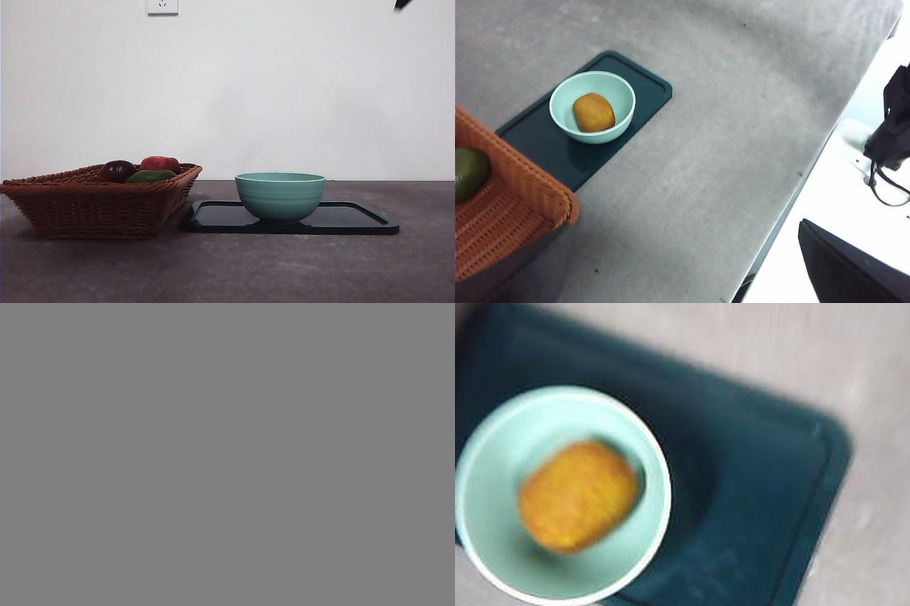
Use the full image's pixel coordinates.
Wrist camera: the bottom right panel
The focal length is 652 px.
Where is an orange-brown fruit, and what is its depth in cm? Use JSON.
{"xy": [578, 493], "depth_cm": 37.0}
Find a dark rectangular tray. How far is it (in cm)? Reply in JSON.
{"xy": [765, 497], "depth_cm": 40.5}
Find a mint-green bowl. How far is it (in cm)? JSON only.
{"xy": [487, 529], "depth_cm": 37.5}
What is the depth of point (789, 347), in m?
0.423
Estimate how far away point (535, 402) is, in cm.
36.8
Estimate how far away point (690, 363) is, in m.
0.426
